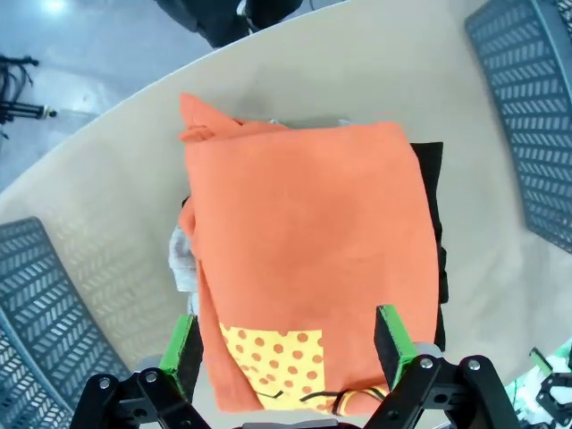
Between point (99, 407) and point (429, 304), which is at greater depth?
Out of point (99, 407) and point (429, 304), the one further from the camera is point (429, 304).

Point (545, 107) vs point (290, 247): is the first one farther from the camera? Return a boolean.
True

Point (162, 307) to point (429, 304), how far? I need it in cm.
Point (429, 304) lies at a distance from point (162, 307) of about 28.0 cm.

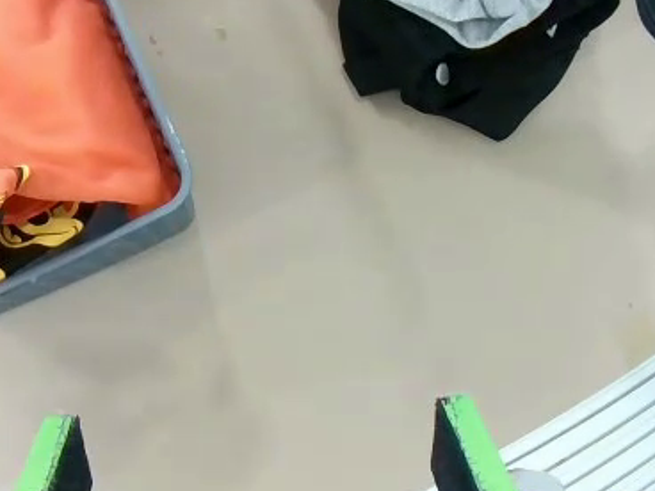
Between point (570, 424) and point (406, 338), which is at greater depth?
Out of point (570, 424) and point (406, 338), the one further from the camera is point (570, 424).

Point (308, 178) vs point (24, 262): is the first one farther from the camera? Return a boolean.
True

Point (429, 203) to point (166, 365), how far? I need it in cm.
Point (166, 365) lies at a distance from point (429, 203) of about 24.5 cm.

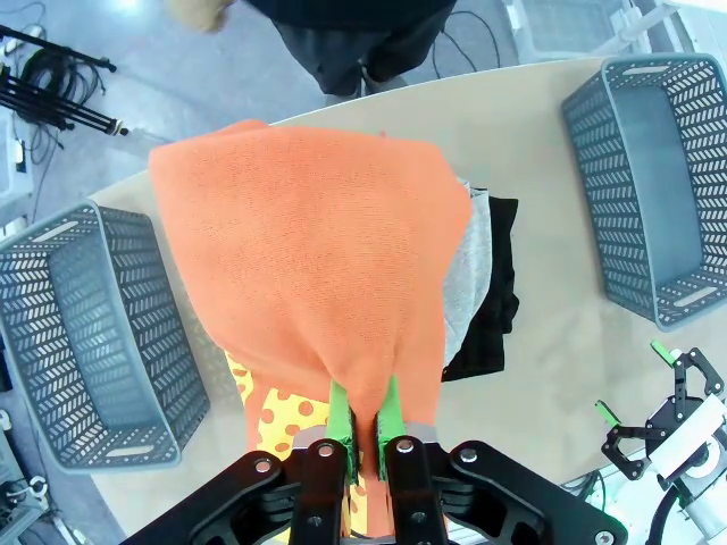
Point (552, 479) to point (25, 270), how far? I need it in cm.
Point (25, 270) lies at a distance from point (552, 479) of about 82.3 cm.

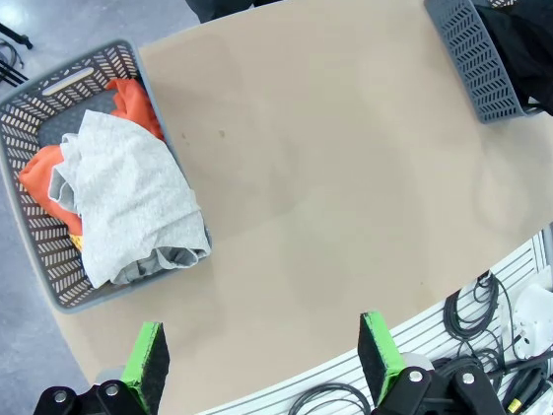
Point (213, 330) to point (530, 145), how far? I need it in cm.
Point (530, 145) lies at a distance from point (213, 330) of about 74.2 cm.

